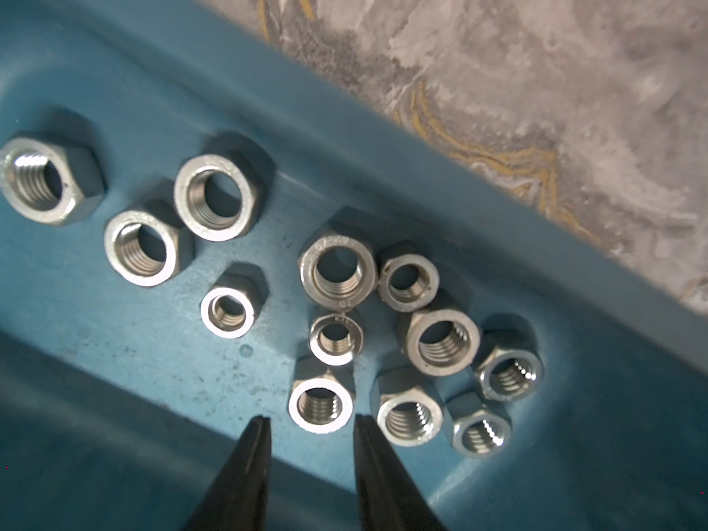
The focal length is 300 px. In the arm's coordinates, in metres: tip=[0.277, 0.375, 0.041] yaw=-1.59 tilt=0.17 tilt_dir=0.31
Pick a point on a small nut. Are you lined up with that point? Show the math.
Small nut: at (321, 401)
Going straight down, the gripper lands at: (320, 380)
Gap right in the picture ≈ 0.001 m
Gap up in the picture ≈ -0.008 m
Picture right, in the arm's axes = (cos(yaw), sin(yaw)) = (cos(-1.59), sin(-1.59)) = (-0.019, -1.000)
Picture up, in the arm's axes = (-sin(yaw), cos(yaw)) = (1.000, -0.019)
Move = gap right × picture right + gap up × picture up = 0.001 × (-0.019, -1.000) + (-0.008) × (1.000, -0.019) = (-0.008, -0.001) m
New position = tip + move = (0.277, 0.375) + (-0.008, -0.001) = (0.269, 0.374) m
Distance to move = √((-0.008)² + (-0.001)²) = 0.008 m
Lined up (within 0.02 m)? 0.008 < 0.02, so yes
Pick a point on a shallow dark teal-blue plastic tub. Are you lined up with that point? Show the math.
Shallow dark teal-blue plastic tub: at (82, 404)
Going straight down, the gripper lands at: (320, 380)
Gap right in the picture ≈ -0.096 m
Gap up in the picture ≈ -0.011 m
Picture right, in the arm's axes = (cos(yaw), sin(yaw)) = (cos(-1.59), sin(-1.59)) = (-0.019, -1.000)
Picture up, in the arm's axes = (-sin(yaw), cos(yaw)) = (1.000, -0.019)
Move = gap right × picture right + gap up × picture up = -0.096 × (-0.019, -1.000) + (-0.011) × (1.000, -0.019) = (-0.009, 0.096) m
New position = tip + move = (0.277, 0.375) + (-0.009, 0.096) = (0.268, 0.471) m
Distance to move = √((-0.009)² + 0.096²) = 0.096 m
Lined up (within 0.02 m)? 0.096 ≥ 0.02, so no
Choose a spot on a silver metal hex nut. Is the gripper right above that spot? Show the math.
Silver metal hex nut: at (215, 227)
Going straight down, the gripper lands at: (320, 380)
Gap right in the picture ≈ -0.033 m
Gap up in the picture ≈ 0.058 m
Picture right, in the arm's axes = (cos(yaw), sin(yaw)) = (cos(-1.59), sin(-1.59)) = (-0.019, -1.000)
Picture up, in the arm's axes = (-sin(yaw), cos(yaw)) = (1.000, -0.019)
Move = gap right × picture right + gap up × picture up = -0.033 × (-0.019, -1.000) + 0.058 × (1.000, -0.019) = (0.059, 0.032) m
New position = tip + move = (0.277, 0.375) + (0.059, 0.032) = (0.336, 0.407) m
Distance to move = √(0.059² + 0.032²) = 0.067 m
Lined up (within 0.02 m)? 0.067 ≥ 0.02, so no
